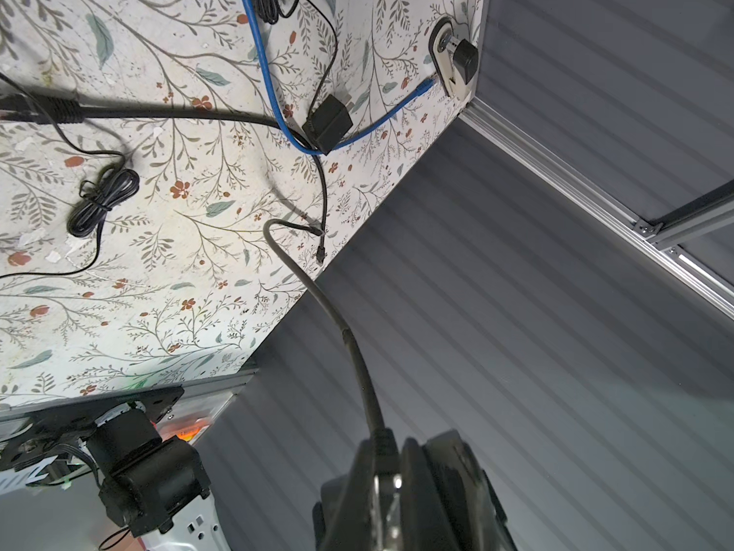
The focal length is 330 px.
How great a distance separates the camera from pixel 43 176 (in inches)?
8.98

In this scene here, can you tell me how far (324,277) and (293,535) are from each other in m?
0.488

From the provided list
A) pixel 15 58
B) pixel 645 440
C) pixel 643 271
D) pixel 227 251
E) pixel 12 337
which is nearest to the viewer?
pixel 15 58

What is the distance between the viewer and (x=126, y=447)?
1.360ft

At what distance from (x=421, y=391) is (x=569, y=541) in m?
0.347

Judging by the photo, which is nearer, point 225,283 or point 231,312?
point 225,283

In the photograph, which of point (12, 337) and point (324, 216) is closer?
point (12, 337)

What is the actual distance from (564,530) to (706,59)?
696 mm

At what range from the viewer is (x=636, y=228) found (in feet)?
1.994

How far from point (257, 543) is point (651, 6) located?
1.022m

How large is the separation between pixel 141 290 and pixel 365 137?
1.071ft

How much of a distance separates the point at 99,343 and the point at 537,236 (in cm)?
72.1

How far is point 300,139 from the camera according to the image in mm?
374

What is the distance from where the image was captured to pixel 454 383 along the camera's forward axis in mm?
653

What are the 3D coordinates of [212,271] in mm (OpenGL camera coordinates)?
(-188, 5, -416)

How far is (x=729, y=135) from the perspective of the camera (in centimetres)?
39.2

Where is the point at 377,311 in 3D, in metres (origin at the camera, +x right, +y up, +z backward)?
(0.025, -0.072, -0.711)

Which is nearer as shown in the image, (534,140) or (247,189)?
(247,189)

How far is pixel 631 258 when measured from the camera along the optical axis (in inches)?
24.57

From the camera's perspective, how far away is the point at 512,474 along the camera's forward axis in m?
0.604

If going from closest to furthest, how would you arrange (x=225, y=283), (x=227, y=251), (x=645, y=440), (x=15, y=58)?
1. (x=15, y=58)
2. (x=227, y=251)
3. (x=225, y=283)
4. (x=645, y=440)

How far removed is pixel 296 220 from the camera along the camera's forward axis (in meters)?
0.479

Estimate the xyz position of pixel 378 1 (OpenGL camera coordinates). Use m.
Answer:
(0.013, 0.261, -0.331)
